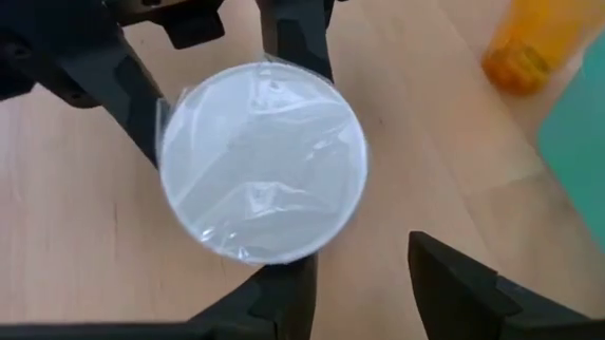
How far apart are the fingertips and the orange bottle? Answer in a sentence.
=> I estimate 5.5 inches.
